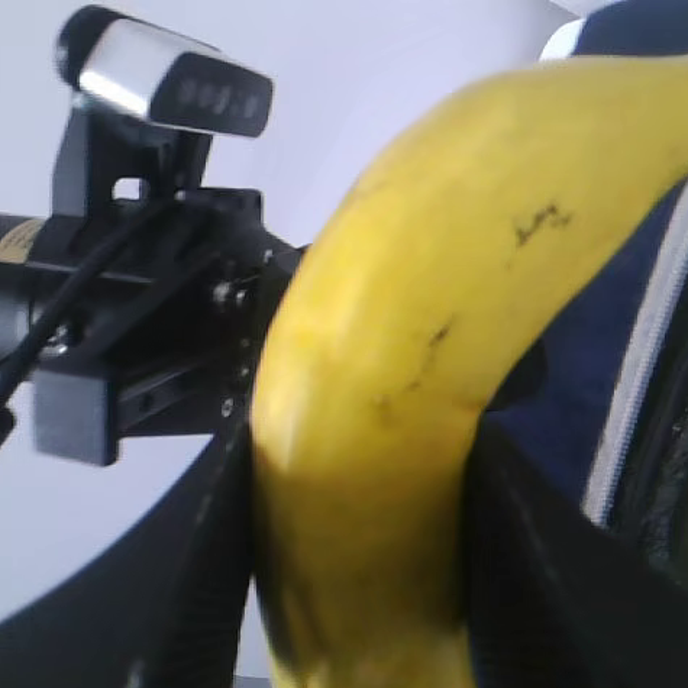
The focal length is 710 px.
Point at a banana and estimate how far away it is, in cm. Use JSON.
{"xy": [496, 206], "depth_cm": 9.5}
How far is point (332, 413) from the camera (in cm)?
9.6
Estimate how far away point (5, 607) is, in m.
0.724
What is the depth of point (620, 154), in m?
0.098
